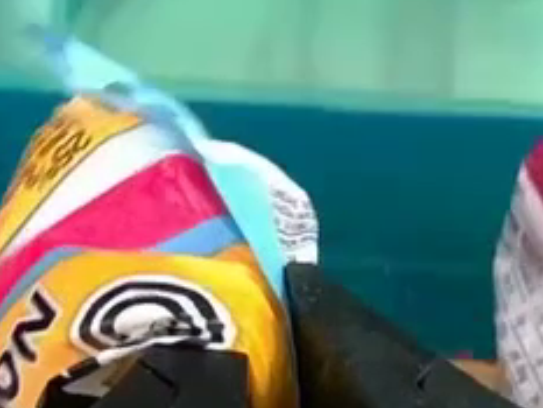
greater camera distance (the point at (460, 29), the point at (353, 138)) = point at (460, 29)
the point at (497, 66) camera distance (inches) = 13.0
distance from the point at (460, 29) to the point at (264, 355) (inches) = 11.4
